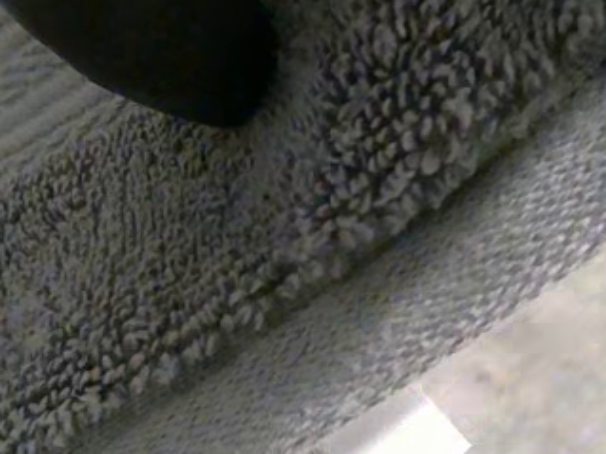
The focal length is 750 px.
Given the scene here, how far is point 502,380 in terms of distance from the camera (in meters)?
0.666

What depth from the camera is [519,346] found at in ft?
2.146

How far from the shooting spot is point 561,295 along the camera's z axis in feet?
2.074

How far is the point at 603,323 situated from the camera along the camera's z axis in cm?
62.0

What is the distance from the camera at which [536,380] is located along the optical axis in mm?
652
